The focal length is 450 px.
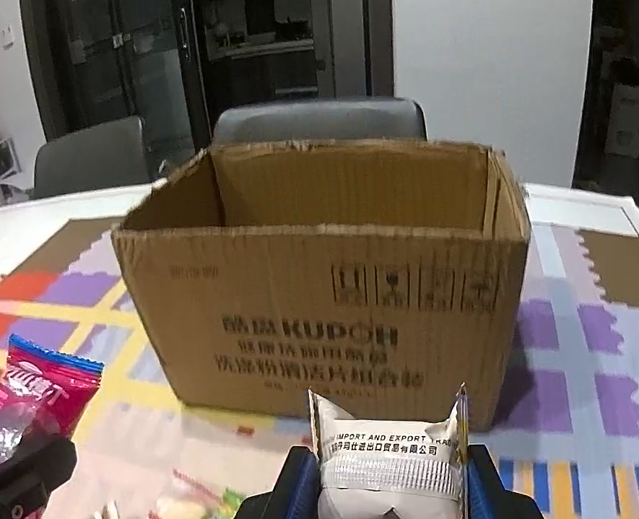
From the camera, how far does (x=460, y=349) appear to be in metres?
0.228

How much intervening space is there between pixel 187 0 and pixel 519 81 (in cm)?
118.9

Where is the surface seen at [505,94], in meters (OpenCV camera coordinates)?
(0.545, -0.534, 1.231)

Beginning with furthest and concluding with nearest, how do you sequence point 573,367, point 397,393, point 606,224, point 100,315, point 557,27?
point 557,27
point 606,224
point 100,315
point 573,367
point 397,393

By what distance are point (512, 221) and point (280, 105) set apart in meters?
0.610

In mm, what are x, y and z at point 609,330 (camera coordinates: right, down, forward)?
(259, 55, 335)

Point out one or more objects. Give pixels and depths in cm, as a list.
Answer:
- beige sealed snack pouch (388, 483): 9.7 cm
- patterned tablecloth (632, 362): 30.0 cm
- red packet (34, 397): 10.2 cm

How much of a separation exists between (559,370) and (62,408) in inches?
13.16

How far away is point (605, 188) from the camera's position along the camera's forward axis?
92.91 inches

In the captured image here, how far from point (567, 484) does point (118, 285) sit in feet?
1.656

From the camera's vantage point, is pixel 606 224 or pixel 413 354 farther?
pixel 606 224

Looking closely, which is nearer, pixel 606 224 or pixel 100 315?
pixel 100 315

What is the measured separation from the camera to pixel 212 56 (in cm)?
337.7

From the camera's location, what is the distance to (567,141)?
4.069 feet

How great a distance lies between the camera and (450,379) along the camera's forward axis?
0.243 m

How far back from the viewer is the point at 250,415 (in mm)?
312

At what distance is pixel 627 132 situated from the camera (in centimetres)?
276.4

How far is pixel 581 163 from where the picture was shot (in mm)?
2713
